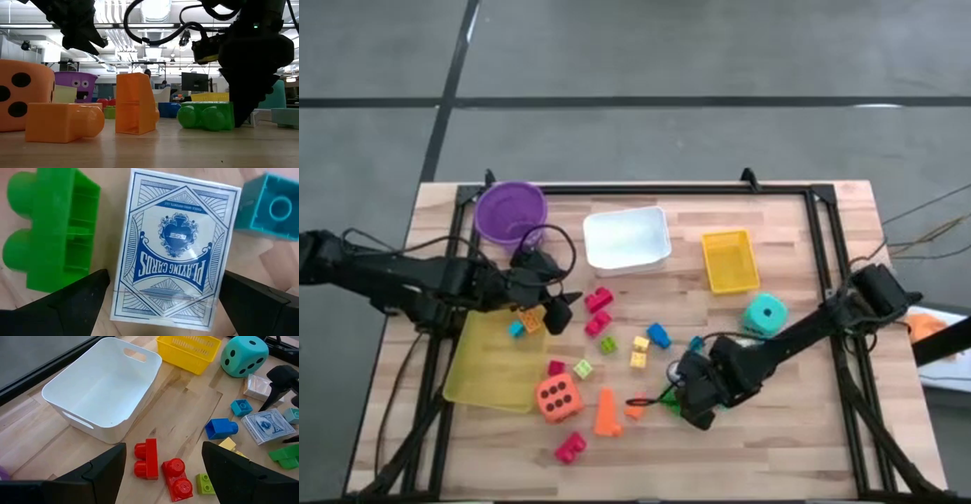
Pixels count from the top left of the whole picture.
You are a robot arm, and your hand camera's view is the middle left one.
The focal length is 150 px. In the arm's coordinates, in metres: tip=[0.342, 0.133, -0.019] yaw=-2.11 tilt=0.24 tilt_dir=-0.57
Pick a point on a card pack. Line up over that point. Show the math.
Card pack: pixel (175, 252)
Where the gripper would land: (164, 276)
Error right in the picture ≈ 0.003 m
Error up in the picture ≈ 0.020 m
Picture right, in the arm's axes = (cos(yaw), sin(yaw)) = (cos(-2.11), sin(-2.11)) = (-0.513, -0.858)
Picture up, in the arm's axes = (-sin(yaw), cos(yaw)) = (0.858, -0.513)
Move = error right × picture right + error up × picture up = 0.003 × (-0.513, -0.858) + 0.020 × (0.858, -0.513) = (0.016, -0.013) m
Goal = tip + move = (0.342, 0.133) + (0.016, -0.013) = (0.358, 0.120) m
Distance to move = √(0.016² + (-0.013)²) = 0.021 m
Lined up already (within 0.02 m)? 0.021 ≥ 0.02, so no
